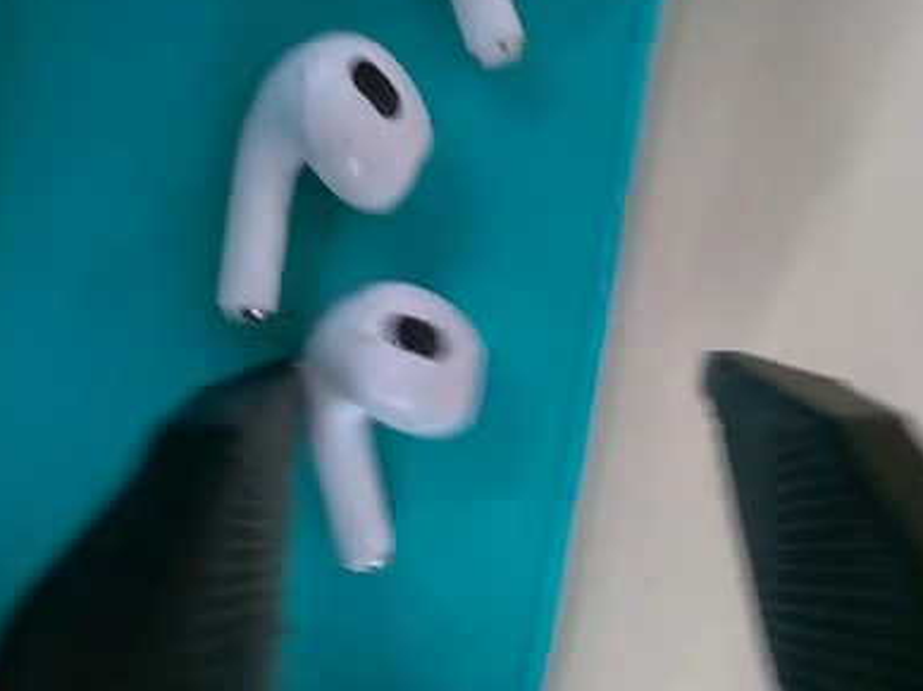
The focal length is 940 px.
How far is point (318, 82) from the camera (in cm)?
9.6
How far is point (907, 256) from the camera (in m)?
0.134
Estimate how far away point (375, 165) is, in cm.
10.0
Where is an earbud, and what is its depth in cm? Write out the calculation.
Location: (337, 108)
Edge pixels: (224, 234), (405, 71)
Size in pixels = √((405 - 224)² + (234 - 71)²) = 244 px
Actual size ≈ 2.6 cm
Distance = focal length · actual size / size in pixels = 940 · 2.6 / 244 = 10.0 cm
